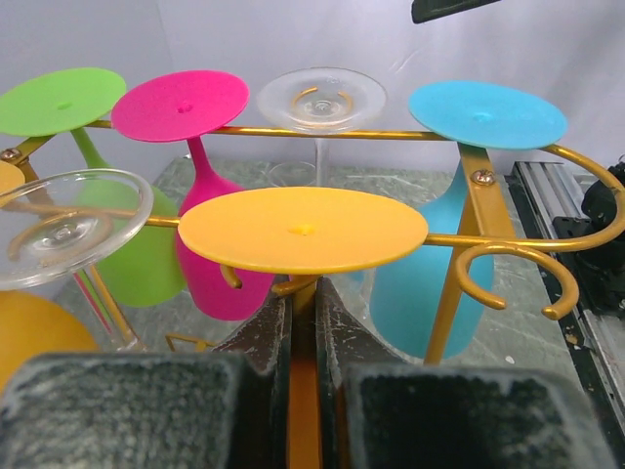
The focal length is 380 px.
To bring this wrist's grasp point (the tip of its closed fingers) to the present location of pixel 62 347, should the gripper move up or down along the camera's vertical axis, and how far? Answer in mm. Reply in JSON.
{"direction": "down", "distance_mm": 39}

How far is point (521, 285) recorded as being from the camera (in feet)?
1.785

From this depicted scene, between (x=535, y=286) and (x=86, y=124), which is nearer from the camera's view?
(x=86, y=124)

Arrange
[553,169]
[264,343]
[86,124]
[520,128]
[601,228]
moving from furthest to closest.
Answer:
[553,169]
[601,228]
[86,124]
[520,128]
[264,343]

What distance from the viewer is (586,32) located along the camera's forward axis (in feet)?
2.042

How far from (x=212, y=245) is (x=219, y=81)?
154mm

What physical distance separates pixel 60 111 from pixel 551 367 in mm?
536

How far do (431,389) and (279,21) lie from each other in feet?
2.553

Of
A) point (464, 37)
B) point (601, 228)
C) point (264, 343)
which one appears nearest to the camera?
point (264, 343)

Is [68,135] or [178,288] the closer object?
[178,288]

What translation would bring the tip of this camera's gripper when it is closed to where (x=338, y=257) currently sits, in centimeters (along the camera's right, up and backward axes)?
(0.6, 1.4, 5.1)

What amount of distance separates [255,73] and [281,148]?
6.53 inches

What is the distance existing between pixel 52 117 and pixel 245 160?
647 millimetres

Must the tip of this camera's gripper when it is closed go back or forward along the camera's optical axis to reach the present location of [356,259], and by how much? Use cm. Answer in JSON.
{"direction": "back", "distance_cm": 5.3}

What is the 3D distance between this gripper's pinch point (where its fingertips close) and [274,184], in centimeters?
63.9

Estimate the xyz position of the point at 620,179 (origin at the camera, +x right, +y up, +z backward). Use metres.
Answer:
(0.380, 0.071, -0.464)

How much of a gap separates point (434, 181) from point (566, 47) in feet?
1.004

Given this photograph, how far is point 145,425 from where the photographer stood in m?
0.032

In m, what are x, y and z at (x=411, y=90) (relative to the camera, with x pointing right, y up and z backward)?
(0.192, 0.280, -0.728)

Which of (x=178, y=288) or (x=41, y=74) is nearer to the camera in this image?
(x=178, y=288)

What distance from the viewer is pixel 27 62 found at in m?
0.486

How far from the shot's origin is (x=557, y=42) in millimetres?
637

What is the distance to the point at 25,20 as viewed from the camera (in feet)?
1.566

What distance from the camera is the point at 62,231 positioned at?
0.138m

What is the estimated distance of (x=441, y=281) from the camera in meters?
0.235

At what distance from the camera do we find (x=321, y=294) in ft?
0.397

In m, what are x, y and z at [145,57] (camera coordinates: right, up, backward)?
(-0.306, 0.331, -0.696)
